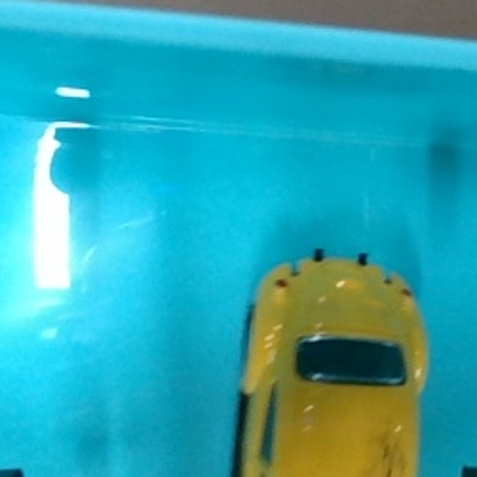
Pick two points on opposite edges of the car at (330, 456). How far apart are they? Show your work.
Physical size ≈ 4.0 cm
Edges: (236, 447), (417, 466)
Apparent size = √((417 - 236)² + (466 - 447)²) = 182 px
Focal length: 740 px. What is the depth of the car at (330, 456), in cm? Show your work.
Depth = focal length × physical size / apparent size = 740 × 4.0 / 182 = 16.3 cm
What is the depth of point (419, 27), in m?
0.189
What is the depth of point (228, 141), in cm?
18.5
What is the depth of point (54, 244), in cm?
18.1
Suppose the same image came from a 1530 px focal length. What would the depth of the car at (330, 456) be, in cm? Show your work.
Depth = focal length × physical size / apparent size = 1530 × 4.0 / 182 = 33.6 cm
